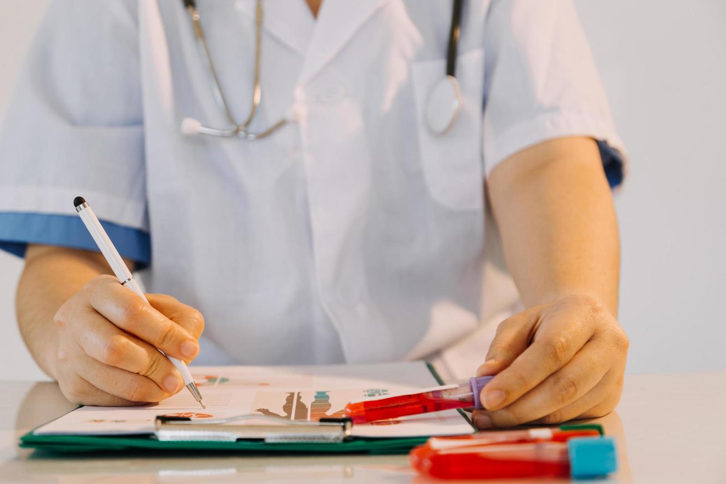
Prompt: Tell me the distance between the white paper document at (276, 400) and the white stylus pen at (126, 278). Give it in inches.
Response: About 4.1 inches.

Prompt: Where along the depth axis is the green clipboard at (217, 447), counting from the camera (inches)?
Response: About 18.3 inches.

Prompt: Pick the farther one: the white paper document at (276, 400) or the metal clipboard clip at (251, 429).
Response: The white paper document.

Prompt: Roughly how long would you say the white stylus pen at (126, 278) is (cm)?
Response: About 12.9 centimetres.

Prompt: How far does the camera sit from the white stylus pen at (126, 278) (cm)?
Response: About 55.3 centimetres.

